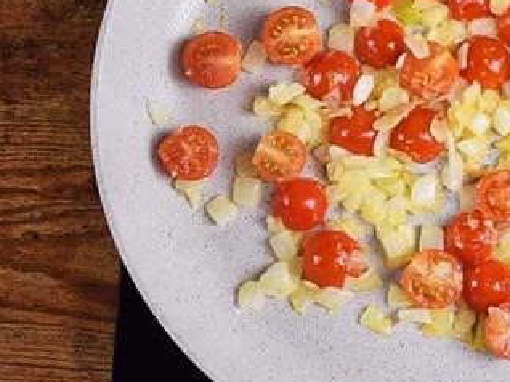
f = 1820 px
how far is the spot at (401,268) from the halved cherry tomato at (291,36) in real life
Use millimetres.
109 mm.

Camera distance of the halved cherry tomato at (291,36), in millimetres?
774 mm.

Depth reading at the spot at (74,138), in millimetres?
778 mm.

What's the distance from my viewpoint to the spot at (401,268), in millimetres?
767 mm.

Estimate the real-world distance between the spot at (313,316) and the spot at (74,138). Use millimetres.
129 mm.

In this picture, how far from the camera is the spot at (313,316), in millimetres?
760 mm.

